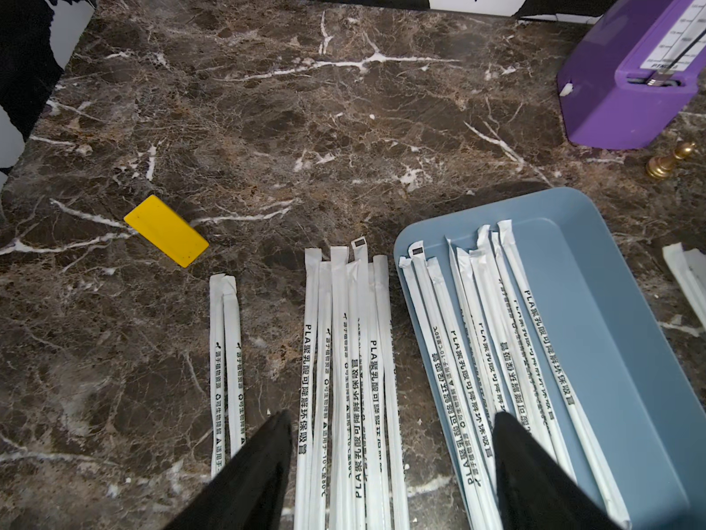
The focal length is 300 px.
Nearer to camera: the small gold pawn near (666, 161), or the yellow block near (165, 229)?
The yellow block is closest.

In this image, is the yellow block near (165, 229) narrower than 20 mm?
no

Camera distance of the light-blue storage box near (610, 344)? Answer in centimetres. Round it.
Somewhere near 26 cm.

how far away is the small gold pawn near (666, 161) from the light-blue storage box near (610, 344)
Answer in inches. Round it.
Approximately 8 in.

